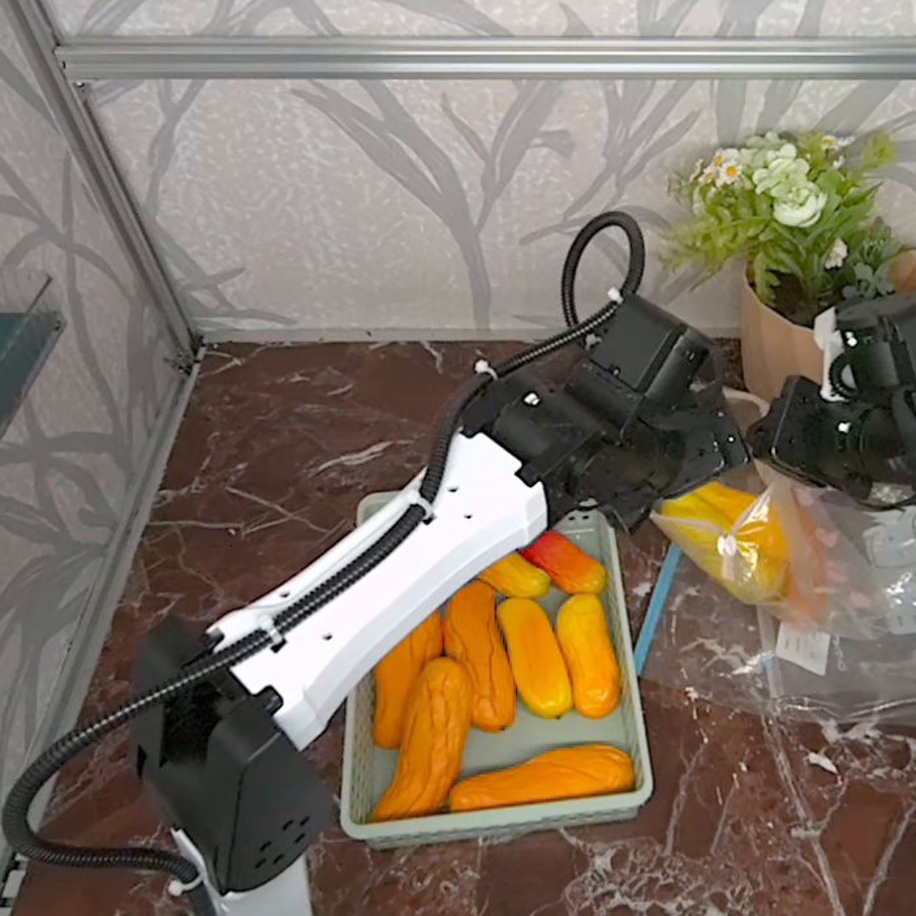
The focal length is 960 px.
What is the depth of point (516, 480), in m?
0.52
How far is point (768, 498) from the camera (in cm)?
74.6
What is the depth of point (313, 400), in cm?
117.0
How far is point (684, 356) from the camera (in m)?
0.60
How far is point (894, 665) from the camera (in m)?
0.94
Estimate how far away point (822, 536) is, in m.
0.95
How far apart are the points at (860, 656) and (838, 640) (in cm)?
2.6
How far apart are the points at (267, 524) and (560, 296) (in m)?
0.52
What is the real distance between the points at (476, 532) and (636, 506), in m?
0.22
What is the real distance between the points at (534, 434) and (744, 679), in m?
0.50
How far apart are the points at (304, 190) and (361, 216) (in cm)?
7.0
